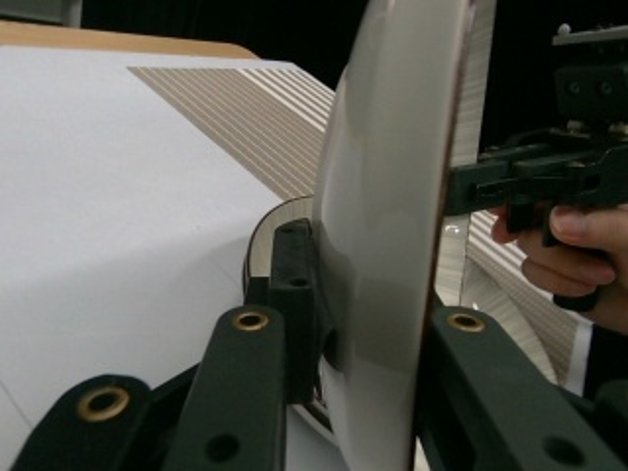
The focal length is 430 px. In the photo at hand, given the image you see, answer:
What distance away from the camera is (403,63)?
66 millimetres

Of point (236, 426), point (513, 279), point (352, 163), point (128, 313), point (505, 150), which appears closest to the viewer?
point (236, 426)

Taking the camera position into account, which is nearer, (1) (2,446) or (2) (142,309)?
(1) (2,446)

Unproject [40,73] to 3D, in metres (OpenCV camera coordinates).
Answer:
(-0.218, -0.129, 0.322)

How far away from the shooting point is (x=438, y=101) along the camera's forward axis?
65mm

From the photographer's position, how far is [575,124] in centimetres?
24.6

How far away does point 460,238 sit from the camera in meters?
0.215

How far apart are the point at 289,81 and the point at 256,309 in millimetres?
524

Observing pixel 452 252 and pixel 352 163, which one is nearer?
pixel 352 163

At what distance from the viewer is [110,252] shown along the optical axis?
0.221 m

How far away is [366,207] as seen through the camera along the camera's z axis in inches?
2.75

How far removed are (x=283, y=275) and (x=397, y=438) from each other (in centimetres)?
3.6

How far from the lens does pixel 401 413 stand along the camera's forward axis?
0.071m

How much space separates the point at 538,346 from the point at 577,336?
5.54 inches

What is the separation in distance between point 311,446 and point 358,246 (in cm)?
14.8

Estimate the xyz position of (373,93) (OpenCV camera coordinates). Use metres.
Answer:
(0.010, -0.023, 0.069)

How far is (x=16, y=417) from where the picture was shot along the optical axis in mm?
146

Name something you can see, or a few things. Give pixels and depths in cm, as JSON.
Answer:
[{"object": "held plate", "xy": [385, 224], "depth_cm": 6.8}]
